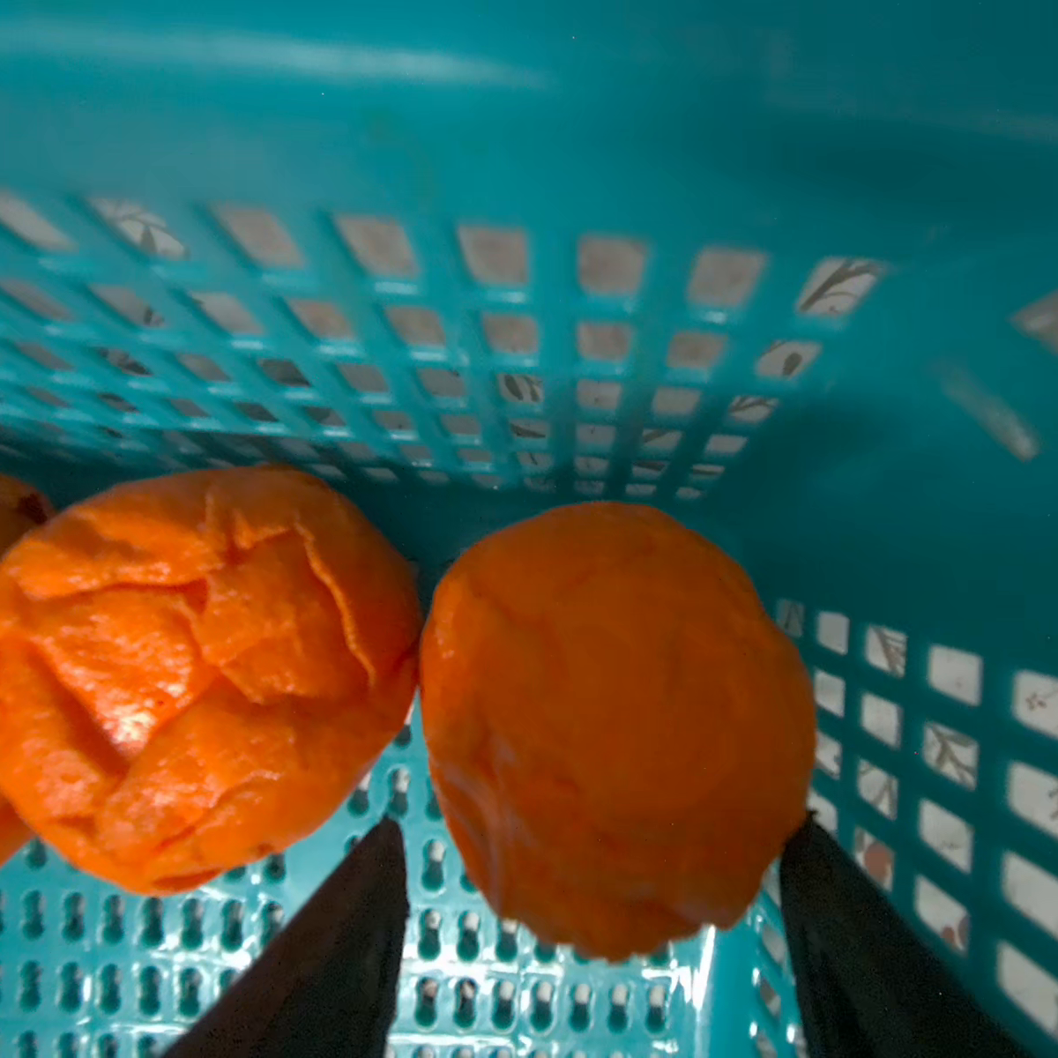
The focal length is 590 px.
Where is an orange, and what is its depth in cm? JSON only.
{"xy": [191, 651], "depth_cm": 9.0}
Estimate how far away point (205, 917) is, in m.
0.140
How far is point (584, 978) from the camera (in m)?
0.145
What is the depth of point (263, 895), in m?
0.141
